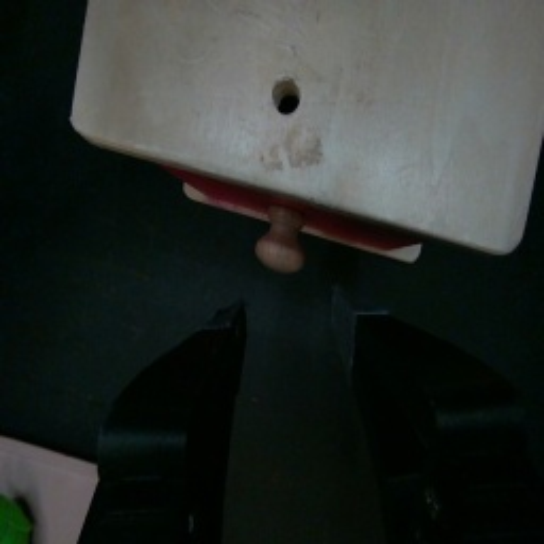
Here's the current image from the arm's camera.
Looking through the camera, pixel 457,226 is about 97 millimeters away.
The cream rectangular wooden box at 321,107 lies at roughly 102 millimeters from the camera.
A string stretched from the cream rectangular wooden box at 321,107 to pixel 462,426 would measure 74 millimeters.
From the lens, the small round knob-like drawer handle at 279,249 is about 148 millimeters away.
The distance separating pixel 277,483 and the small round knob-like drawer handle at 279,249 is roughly 123 millimeters.
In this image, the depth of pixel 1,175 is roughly 242 millimeters.
